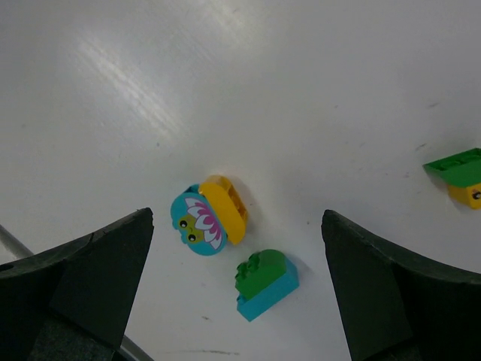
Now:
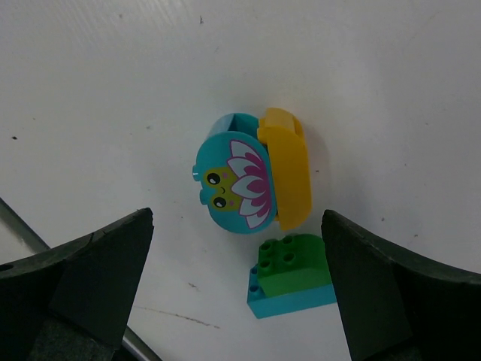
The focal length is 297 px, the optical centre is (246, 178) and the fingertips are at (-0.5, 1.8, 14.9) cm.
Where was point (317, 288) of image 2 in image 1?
[278, 279]
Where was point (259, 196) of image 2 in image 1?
[212, 226]
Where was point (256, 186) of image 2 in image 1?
[208, 220]
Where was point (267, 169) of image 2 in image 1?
[210, 208]
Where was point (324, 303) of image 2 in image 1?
[291, 290]
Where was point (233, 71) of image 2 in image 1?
[180, 164]
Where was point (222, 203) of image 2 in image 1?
[193, 237]
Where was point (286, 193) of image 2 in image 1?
[226, 219]
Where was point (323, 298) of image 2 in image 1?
[288, 286]
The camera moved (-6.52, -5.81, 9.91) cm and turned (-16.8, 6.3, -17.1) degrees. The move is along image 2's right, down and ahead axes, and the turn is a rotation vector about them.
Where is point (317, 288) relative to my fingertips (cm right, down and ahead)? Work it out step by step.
Match in image 1: (278, 279)
Lens distortion: small
Corrected for the turn = (278, 279) rotated by (16.8, -6.3, 17.1) degrees = (228, 189)
Parallax in y = 189 − 288 = -99 px
Pixels from centre = 189 − 178 = 11 px
Depth = (focal length × move down − pixels from centre × move ahead) / parallax = (297 × (-5.81) − 11 × 9.91) / (-99) = (-1725.57 − 109.01) / (-99) = -1834.58 / (-99) = 18.5 cm
Right of the camera = (x − centre x) × depth / focal length = (317 − 246) × 18.5 / 297 = 4.4 cm
Down from the camera = (y − centre y) × depth / focal length = (288 − 178) × 18.5 / 297 = 6.9 cm
Offset = (right, down, depth) − fingertips = (4.4, 6.9, 18.5) − (-0.5, 1.8, 14.9) = (4.9, 5.1, 3.6) cm
If I closed now, would that point be between the fingertips? no
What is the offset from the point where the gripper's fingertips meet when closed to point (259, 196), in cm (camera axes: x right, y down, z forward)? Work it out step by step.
Match in image 1: (212, 226)
Lens distortion: small
Corrected for the turn = (212, 226) rotated by (16.8, -6.3, 17.1) degrees = (179, 122)
Parallax in x = 179 − 259 = -80 px
Pixels from centre = 179 − 246 = -67 px
Depth = (focal length × move right − pixels from centre × move ahead) / parallax = (297 × (-6.52) − (-67) × 9.91) / (-80) = (-1936.44 − (-663.97)) / (-80) = -1272.47 / (-80) = 15.9 cm
Right of the camera = (x − centre x) × depth / focal length = (259 − 246) × 15.9 / 297 = 0.7 cm
Down from the camera = (y − centre y) × depth / focal length = (196 − 178) × 15.9 / 297 = 1.0 cm
Offset = (right, down, depth) − fingertips = (0.7, 1.0, 15.9) − (-0.5, 1.8, 14.9) = (1.2, -0.8, 1.0) cm
If I closed now, would that point be between the fingertips? maybe
